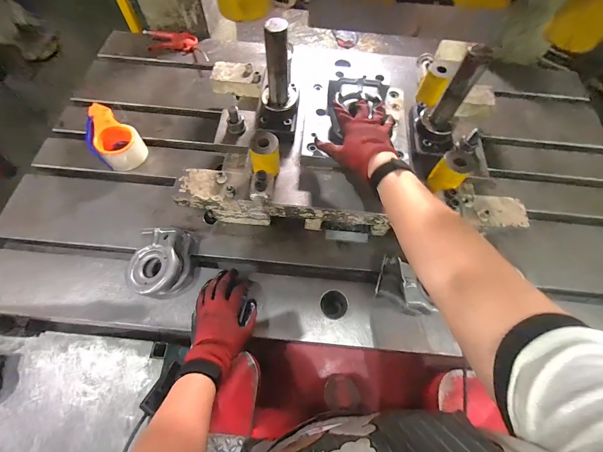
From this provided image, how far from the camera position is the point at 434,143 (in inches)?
20.89

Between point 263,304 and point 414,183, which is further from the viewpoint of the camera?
point 263,304

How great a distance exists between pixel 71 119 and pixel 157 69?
263 mm

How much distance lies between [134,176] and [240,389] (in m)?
0.511

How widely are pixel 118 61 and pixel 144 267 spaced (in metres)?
0.670

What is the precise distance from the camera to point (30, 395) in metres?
0.777

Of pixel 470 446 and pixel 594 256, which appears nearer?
pixel 470 446

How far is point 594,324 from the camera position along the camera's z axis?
0.565 metres

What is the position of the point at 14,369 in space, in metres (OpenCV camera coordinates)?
(-0.843, 0.420, 0.823)

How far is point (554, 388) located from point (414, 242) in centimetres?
17.8

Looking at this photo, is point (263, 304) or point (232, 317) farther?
point (263, 304)

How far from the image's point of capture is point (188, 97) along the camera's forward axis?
73.5 cm

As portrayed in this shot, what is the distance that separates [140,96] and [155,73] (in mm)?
105

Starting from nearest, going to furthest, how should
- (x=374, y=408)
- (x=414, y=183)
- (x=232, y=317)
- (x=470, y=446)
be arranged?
(x=470, y=446) → (x=414, y=183) → (x=232, y=317) → (x=374, y=408)

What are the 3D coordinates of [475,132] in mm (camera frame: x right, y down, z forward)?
(348, -188, 563)

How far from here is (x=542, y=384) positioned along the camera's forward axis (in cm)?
20.4

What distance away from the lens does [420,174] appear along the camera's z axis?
1.818 ft

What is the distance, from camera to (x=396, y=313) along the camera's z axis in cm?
52.4

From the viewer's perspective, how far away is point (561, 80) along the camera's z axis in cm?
75.0

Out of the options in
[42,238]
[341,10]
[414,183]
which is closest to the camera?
[341,10]

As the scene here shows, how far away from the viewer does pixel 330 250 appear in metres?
0.576

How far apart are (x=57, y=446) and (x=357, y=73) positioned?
127.9 cm

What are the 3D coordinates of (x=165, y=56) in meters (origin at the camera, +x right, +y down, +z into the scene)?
(-0.406, -0.504, 0.835)
